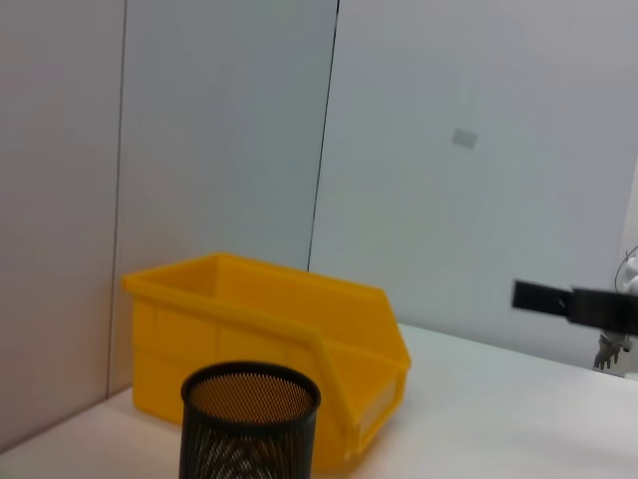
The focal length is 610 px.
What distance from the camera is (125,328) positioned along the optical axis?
0.558m

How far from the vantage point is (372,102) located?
82.9cm

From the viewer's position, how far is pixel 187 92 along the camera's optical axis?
0.574 m

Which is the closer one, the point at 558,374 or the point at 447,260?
the point at 558,374

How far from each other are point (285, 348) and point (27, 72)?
26.2cm

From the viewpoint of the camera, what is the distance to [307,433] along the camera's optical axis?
0.346m

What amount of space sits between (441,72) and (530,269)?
280 millimetres

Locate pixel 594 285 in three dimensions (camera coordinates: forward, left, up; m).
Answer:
(0.757, -0.348, -0.054)

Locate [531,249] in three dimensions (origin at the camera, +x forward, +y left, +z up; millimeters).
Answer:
(780, -280, -10)

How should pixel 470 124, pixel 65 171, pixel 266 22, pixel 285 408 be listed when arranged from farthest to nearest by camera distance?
pixel 470 124 > pixel 266 22 > pixel 65 171 > pixel 285 408

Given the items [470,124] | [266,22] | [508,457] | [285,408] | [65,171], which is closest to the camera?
[285,408]

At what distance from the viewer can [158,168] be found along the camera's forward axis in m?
0.554

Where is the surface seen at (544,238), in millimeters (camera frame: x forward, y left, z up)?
(772, -294, 5)

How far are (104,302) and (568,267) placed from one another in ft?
1.822

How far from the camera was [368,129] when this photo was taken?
837 mm

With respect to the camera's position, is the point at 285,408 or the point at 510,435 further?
the point at 510,435

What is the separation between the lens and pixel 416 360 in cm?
71.6

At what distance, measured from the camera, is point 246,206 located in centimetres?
70.9

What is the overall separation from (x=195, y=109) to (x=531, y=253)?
46.1cm

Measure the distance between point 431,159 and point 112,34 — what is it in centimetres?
46.1

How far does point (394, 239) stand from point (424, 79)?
21.7 cm

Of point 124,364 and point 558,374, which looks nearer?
point 124,364

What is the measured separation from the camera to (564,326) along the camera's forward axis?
0.777m
